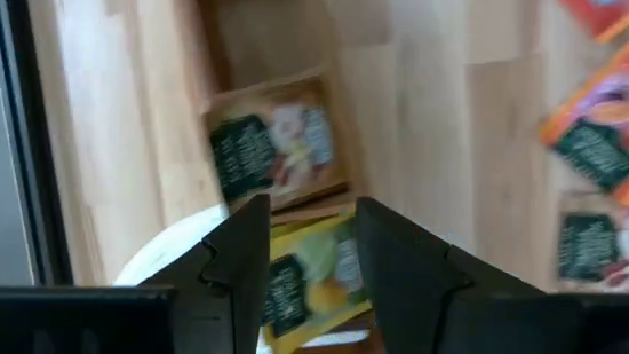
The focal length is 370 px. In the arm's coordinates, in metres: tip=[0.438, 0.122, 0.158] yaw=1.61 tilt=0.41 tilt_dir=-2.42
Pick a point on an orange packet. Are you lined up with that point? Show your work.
Orange packet: pixel (595, 131)
Where the gripper would land: (354, 178)
Offset right in the image ~ 0.136 m
Offset up in the image ~ 0.026 m
Image right, in the arm's axes = (cos(yaw), sin(yaw)) = (cos(1.61), sin(1.61)) = (-0.039, 0.999)
Image up, in the arm's axes = (-sin(yaw), cos(yaw)) = (-0.999, -0.039)
Move = offset right * image right + offset up * image up = 0.136 * (-0.039, 0.999) + 0.026 * (-0.999, -0.039) = (-0.031, 0.135) m
Goal = tip + move = (0.438, 0.122) + (-0.031, 0.135) = (0.407, 0.257) m
Length of the move = sqrt((-0.031)**2 + 0.135**2) = 0.139 m
Lined up (within 0.02 m)? 0.139 >= 0.02, so no
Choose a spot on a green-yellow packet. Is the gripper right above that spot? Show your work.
Green-yellow packet: pixel (315, 295)
Where the gripper would land: (354, 178)
Offset right in the image ~ -0.023 m
Offset up in the image ~ -0.068 m
Image right, in the arm's axes = (cos(yaw), sin(yaw)) = (cos(1.61), sin(1.61)) = (-0.039, 0.999)
Image up, in the arm's axes = (-sin(yaw), cos(yaw)) = (-0.999, -0.039)
Move = offset right * image right + offset up * image up = -0.023 * (-0.039, 0.999) + (-0.068) * (-0.999, -0.039) = (0.069, -0.020) m
Goal = tip + move = (0.438, 0.122) + (0.069, -0.020) = (0.507, 0.102) m
Length of the move = sqrt(0.069**2 + (-0.020)**2) = 0.072 m
Lined up (within 0.02 m)? 0.072 >= 0.02, so no
